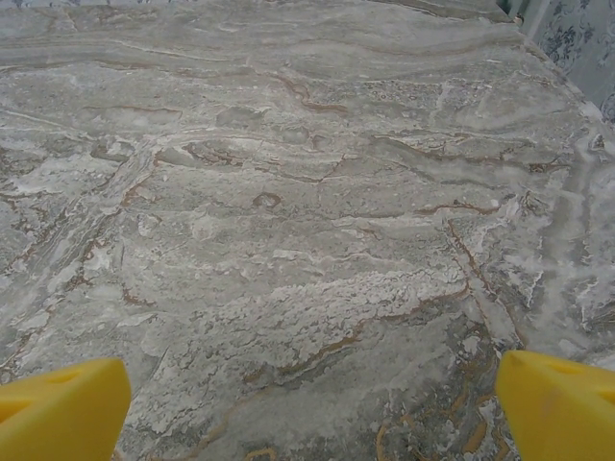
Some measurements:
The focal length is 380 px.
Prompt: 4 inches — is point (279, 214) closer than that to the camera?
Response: No

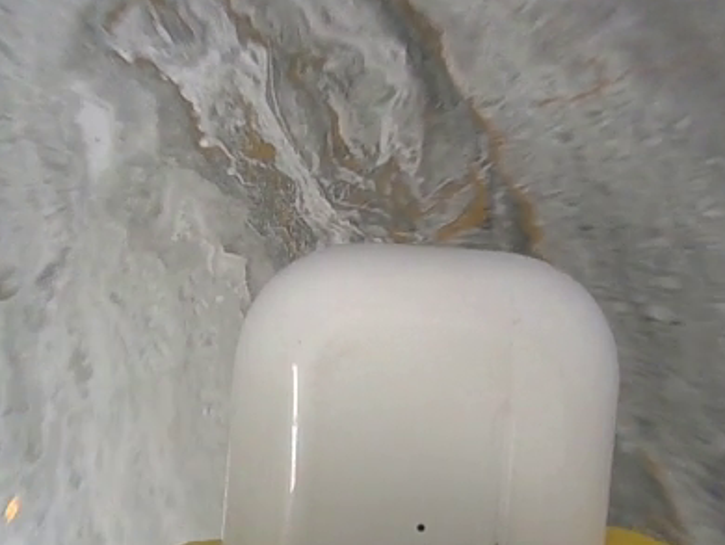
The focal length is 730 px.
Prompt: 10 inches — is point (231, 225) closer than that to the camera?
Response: Yes

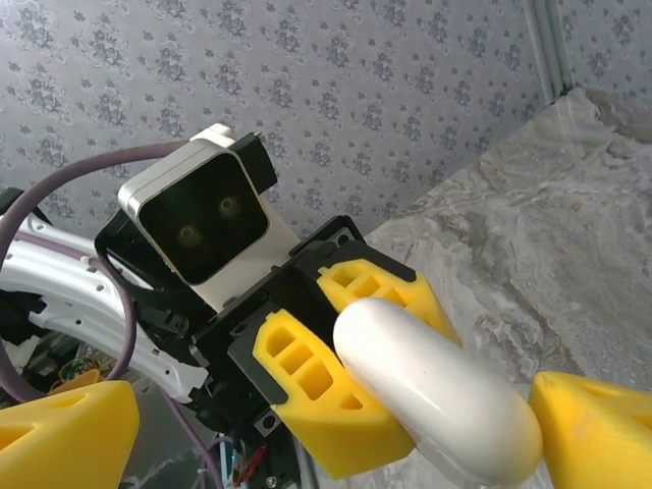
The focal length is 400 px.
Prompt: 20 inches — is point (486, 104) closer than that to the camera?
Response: No

